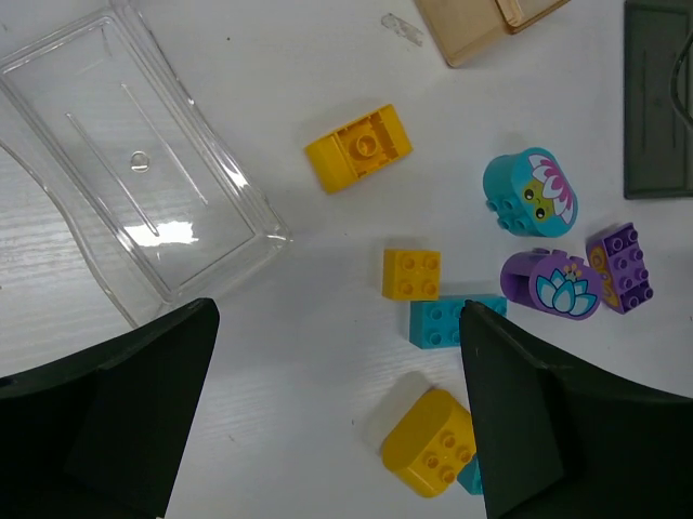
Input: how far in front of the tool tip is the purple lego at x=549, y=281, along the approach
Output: Approx. 8.9 cm.
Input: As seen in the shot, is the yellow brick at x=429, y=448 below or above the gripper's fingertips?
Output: Below.
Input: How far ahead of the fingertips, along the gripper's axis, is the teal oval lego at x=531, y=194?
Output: Approx. 12.7 cm.
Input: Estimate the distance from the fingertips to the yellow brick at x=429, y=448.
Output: Approx. 15.5 cm.
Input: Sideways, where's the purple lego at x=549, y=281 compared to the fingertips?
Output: 14.0 cm to the right.
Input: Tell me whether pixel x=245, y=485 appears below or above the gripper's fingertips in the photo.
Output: Below.
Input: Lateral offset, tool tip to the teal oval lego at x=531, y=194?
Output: 12.4 cm to the right.
